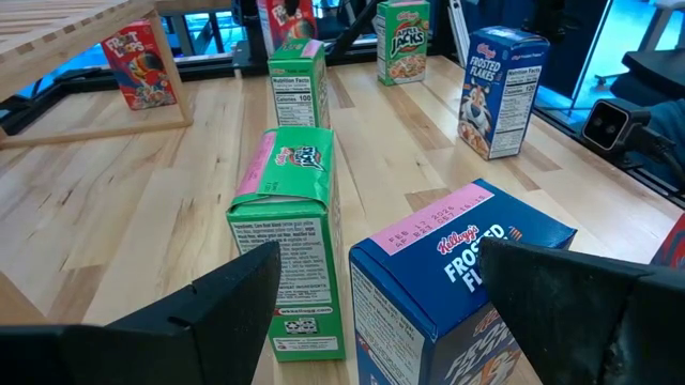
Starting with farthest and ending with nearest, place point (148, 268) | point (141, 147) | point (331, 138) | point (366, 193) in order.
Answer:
point (141, 147)
point (366, 193)
point (148, 268)
point (331, 138)

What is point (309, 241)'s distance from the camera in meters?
0.153

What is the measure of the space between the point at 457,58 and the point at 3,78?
0.725 meters

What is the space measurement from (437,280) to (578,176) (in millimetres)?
330

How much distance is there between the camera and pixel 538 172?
1.204ft

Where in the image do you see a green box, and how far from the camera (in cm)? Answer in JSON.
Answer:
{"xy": [289, 235], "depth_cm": 15.1}

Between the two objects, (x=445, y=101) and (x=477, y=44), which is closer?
(x=477, y=44)

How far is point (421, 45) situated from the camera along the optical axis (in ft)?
1.896

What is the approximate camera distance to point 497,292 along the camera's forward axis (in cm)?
9.5

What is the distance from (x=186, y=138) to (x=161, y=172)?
0.277 ft

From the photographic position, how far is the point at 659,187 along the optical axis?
332 mm

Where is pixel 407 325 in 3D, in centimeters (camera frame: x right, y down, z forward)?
(1.8, 3.9, 10.4)

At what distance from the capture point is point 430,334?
95 millimetres

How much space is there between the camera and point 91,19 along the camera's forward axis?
0.262 m

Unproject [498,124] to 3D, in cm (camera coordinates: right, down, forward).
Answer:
(16.0, -7.4, 36.3)

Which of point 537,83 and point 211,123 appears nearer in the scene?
point 537,83

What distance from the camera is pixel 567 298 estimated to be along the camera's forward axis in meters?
0.068

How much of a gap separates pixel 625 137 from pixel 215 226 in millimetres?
424

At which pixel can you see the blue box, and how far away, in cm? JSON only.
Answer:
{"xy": [460, 279], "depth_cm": 10.7}
